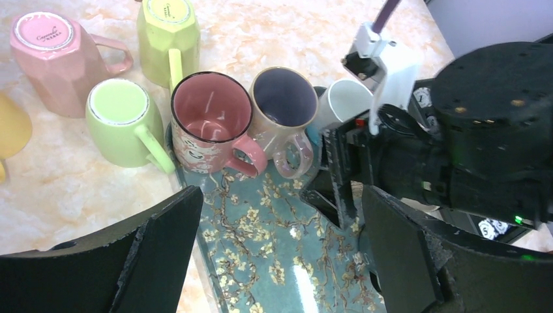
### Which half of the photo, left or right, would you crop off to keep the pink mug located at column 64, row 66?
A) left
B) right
B

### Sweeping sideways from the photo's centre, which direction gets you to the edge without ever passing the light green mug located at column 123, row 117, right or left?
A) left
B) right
B

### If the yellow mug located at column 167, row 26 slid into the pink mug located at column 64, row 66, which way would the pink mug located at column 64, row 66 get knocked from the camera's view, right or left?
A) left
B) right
A

